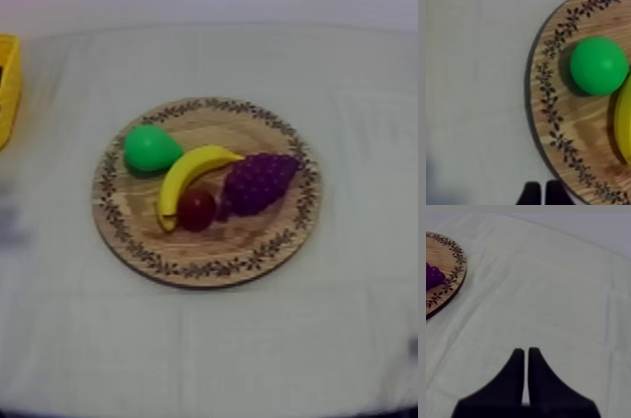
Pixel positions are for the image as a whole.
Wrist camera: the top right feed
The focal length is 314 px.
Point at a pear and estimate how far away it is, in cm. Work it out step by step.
Position in the image: (599, 64)
Edge pixels: (576, 44), (619, 87)
Apparent size = sqrt((619 - 576)^2 + (87 - 44)^2) = 61 px
Physical size: about 6.9 cm
Distance = focal length * physical size / apparent size = 314 * 6.9 / 61 = 35.5 cm
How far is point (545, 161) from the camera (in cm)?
37.4
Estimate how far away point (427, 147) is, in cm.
34.1
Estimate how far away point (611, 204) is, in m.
0.38
